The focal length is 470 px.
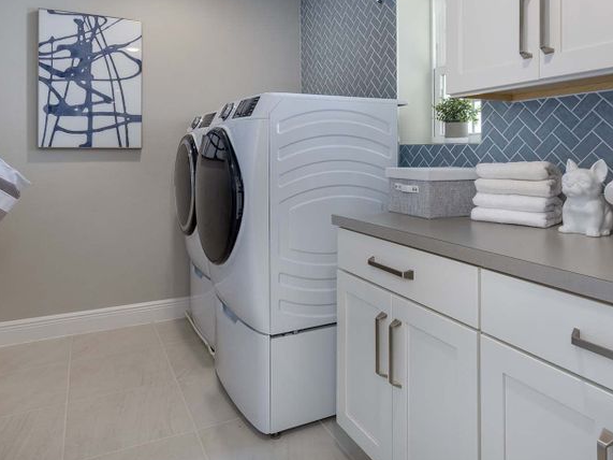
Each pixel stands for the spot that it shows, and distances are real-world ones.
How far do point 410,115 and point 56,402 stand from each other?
2140 mm

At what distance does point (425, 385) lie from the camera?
1.30 meters

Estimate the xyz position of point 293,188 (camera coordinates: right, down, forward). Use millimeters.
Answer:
(-48, -164, 1841)

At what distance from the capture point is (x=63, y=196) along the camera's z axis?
2.95 meters

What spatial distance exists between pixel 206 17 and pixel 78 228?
162cm

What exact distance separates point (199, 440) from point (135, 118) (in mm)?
1995

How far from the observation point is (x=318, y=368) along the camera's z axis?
1.98 m

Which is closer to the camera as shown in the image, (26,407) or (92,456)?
(92,456)

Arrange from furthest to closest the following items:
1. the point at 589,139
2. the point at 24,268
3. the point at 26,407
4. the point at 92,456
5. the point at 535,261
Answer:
1. the point at 24,268
2. the point at 26,407
3. the point at 92,456
4. the point at 589,139
5. the point at 535,261

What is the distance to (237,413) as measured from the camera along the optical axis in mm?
2143

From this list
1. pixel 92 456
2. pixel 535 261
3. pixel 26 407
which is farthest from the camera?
pixel 26 407

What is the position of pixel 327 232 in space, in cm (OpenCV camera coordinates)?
(9, 1, 193)

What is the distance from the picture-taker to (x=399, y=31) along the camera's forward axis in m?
2.29

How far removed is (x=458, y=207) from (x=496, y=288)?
690mm

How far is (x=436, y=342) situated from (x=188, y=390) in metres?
1.49

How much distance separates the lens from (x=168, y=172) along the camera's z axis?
3195 mm

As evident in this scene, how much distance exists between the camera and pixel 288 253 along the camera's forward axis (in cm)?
187

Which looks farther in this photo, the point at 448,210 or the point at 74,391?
the point at 74,391

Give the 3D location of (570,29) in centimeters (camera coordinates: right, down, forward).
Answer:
(71, -54, 123)

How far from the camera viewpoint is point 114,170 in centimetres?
306

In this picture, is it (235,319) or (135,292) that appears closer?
(235,319)

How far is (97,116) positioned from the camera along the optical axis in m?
2.95

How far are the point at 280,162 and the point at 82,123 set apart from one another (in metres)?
1.73
